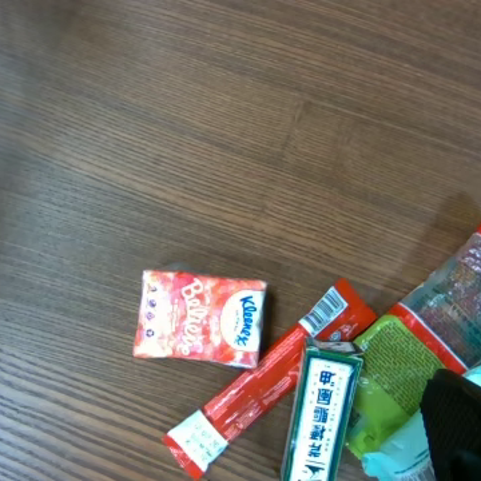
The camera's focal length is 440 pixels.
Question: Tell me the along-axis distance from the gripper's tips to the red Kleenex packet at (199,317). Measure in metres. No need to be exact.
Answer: 0.13 m more.

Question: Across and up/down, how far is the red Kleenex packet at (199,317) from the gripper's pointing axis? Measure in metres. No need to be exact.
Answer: Shift 0.01 m to the left and 0.08 m down.

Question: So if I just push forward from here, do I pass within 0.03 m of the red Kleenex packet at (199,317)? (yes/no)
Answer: No

